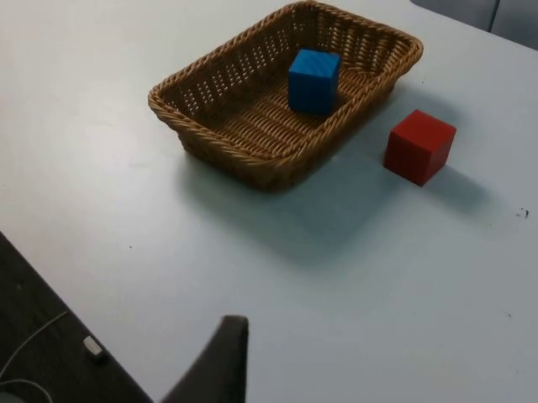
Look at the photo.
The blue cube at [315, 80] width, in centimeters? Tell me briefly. The width of the blue cube at [315, 80] is 5.9 centimeters.
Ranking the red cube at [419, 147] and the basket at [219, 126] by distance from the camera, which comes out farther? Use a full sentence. As for the red cube at [419, 147] and the basket at [219, 126], the farther away is the basket.
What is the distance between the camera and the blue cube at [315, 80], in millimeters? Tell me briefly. The blue cube at [315, 80] sits 578 millimeters from the camera.
